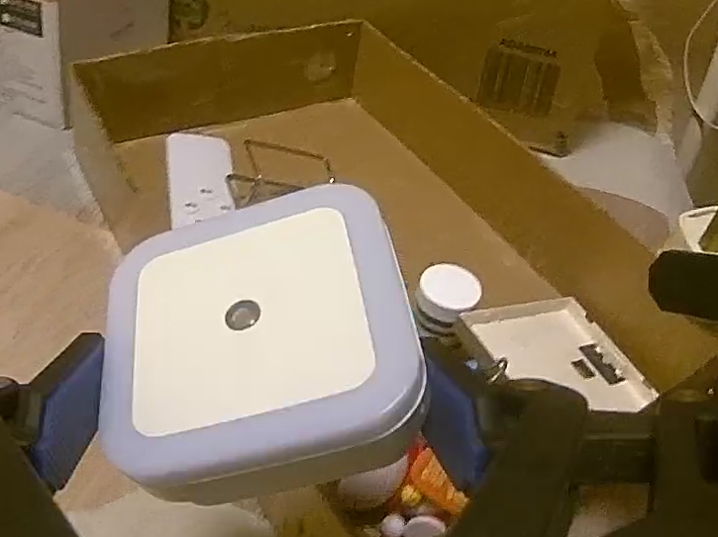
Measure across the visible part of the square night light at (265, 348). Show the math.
True span ≈ 5.9 cm
Edges: (102, 394), (410, 309)
Span in the image = √((410 − 102)² + (394 − 309)²) = 320 px
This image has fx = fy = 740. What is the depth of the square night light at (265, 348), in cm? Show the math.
Distance from the camera = focal length × true span / span in the image = 740 × 5.9 / 320 = 13.6 cm
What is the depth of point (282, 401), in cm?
12.1
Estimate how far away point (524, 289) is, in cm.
38.8
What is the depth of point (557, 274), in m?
0.385
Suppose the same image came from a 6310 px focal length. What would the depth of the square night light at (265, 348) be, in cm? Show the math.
Distance from the camera = focal length × true span / span in the image = 6310 × 5.9 / 320 = 116.3 cm
